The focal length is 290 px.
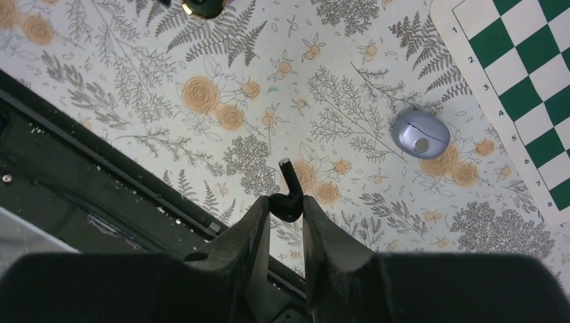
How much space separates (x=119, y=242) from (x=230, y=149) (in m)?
0.20

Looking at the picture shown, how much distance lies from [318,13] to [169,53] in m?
0.16

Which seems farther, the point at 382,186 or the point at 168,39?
the point at 382,186

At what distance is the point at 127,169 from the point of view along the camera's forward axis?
1.152ft

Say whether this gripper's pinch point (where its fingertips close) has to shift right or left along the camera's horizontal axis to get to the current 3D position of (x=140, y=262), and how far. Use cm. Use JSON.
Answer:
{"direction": "left", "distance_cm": 1.6}

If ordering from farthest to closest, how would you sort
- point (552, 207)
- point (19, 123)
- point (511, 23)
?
point (552, 207) > point (19, 123) > point (511, 23)

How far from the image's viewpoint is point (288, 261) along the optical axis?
395mm

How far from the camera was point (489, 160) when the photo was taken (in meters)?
0.35

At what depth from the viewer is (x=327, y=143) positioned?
343 mm

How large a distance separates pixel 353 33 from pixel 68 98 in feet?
1.06

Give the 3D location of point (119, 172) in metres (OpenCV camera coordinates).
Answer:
(-0.205, 0.009, 0.351)

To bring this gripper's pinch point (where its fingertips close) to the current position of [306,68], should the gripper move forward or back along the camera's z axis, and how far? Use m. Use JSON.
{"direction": "forward", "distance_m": 0.166}

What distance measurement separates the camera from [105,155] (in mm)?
345

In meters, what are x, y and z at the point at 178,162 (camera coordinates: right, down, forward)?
(-0.131, -0.003, 0.347)

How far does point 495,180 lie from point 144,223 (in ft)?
1.47

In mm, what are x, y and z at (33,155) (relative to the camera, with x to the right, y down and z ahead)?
(-299, -11, 339)

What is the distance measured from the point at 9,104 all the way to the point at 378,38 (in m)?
0.41

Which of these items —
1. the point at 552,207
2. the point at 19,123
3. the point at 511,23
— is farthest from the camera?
the point at 552,207

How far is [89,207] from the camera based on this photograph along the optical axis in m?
0.36

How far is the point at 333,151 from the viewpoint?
34.6cm

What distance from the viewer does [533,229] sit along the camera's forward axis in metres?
0.38

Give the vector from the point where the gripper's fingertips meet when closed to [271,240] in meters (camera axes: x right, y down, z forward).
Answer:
(-0.020, 0.081, 0.234)

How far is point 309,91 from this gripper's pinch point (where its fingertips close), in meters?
0.20

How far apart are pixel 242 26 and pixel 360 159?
0.651 feet

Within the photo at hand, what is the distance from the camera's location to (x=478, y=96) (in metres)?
0.33

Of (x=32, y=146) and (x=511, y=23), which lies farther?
(x=32, y=146)

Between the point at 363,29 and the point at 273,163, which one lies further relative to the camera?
the point at 273,163
